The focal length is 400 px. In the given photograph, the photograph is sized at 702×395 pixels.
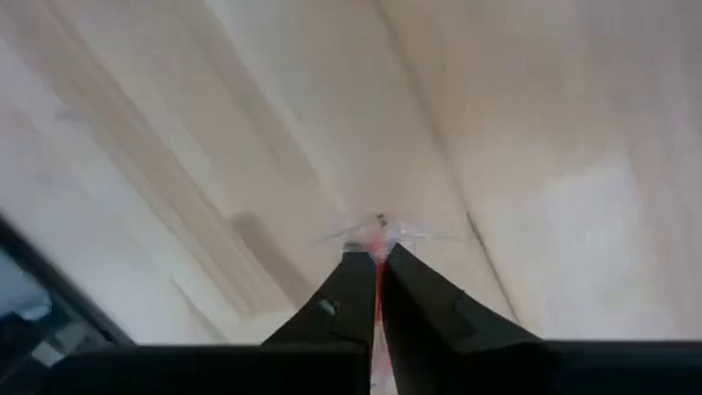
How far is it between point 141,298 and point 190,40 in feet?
0.426

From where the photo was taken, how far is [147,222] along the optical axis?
0.168 meters

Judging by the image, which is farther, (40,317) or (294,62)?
(40,317)

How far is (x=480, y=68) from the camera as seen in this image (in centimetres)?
11.7

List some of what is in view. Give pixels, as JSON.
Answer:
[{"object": "red candy", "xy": [378, 275]}]

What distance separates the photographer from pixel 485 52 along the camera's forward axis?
0.114 meters

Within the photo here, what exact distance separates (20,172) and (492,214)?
191 millimetres

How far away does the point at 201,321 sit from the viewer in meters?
0.194

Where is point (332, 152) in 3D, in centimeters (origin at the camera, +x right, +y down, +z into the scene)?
(-0.6, -1.5, 13.8)

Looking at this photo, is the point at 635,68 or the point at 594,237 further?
the point at 594,237

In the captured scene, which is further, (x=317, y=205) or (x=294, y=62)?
(x=317, y=205)

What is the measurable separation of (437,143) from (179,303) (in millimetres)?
142

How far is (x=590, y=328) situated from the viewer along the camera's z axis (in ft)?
0.518

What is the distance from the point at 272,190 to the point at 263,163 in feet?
0.037

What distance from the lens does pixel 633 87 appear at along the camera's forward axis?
4.44 inches

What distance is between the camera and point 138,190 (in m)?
0.160

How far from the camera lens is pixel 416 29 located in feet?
0.375

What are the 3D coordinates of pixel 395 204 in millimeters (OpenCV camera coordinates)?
(16, 2, 144)
